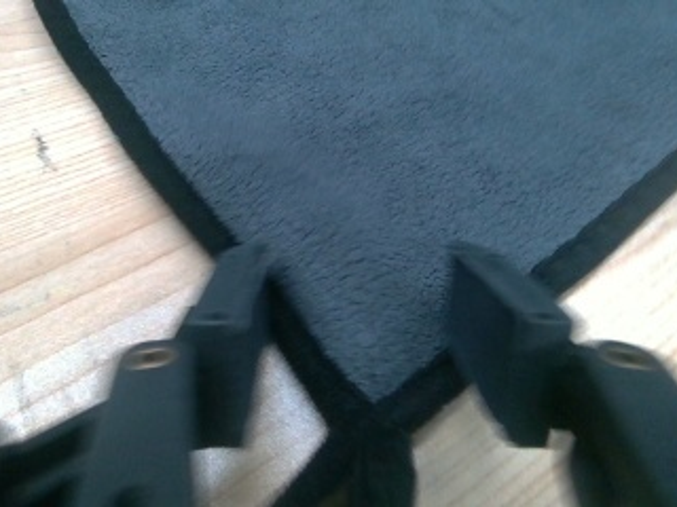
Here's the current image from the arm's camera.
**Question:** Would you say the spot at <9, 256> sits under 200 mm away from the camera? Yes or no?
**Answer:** Yes.

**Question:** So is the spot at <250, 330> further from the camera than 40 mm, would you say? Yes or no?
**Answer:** Yes.

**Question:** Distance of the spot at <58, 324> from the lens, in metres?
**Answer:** About 0.108 m.

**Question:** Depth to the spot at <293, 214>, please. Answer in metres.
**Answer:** About 0.110 m.

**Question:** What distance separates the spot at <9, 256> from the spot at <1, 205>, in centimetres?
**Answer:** About 1.8 cm.

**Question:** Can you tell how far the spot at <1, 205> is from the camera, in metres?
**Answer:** About 0.122 m.

